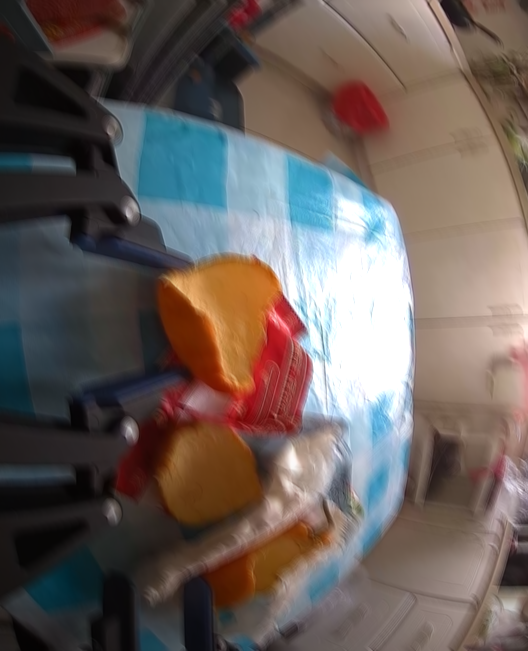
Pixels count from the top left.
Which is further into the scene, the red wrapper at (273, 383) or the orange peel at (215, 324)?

Ranking the red wrapper at (273, 383) and the orange peel at (215, 324) by depth, the farther comes out as the red wrapper.

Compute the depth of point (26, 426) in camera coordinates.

Along the camera's viewing axis, point (26, 426) is 41 millimeters out.

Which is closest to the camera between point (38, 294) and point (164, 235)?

The nearer to the camera, of point (38, 294) and point (164, 235), is point (38, 294).

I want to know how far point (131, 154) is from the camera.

The depth of point (131, 154) is 111 millimeters.

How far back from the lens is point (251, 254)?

The distance from the camera to point (251, 254) is 168 millimeters.

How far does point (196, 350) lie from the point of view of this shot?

Relative to the camera, point (196, 350) sits at a depth of 110 millimeters.

